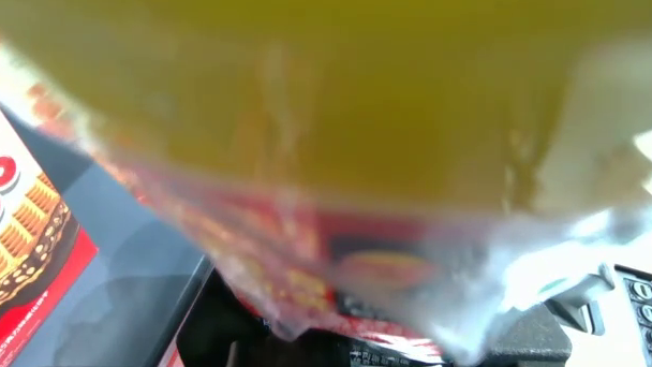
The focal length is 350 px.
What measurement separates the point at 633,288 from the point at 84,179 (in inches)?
22.06

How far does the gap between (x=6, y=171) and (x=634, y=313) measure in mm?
549

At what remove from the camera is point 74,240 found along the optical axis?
22.2 cm

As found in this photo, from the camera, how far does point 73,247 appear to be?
0.222 metres

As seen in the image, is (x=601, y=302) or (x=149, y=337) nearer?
(x=149, y=337)

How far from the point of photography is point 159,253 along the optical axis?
252mm

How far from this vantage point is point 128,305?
226 millimetres

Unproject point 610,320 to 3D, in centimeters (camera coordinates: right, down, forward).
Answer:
(29.8, 14.3, 37.8)

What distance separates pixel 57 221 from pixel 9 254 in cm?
3.1

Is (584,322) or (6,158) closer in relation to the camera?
(6,158)

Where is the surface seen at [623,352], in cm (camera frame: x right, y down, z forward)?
(29.7, 16.9, 36.1)

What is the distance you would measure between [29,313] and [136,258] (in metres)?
0.062

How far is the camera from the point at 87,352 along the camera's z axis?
205 millimetres

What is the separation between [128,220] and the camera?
26.1 centimetres

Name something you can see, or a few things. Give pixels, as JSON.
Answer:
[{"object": "yellow lid", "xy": [334, 88]}]

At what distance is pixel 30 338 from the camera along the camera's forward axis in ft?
0.665

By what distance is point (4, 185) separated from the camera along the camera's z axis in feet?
0.536
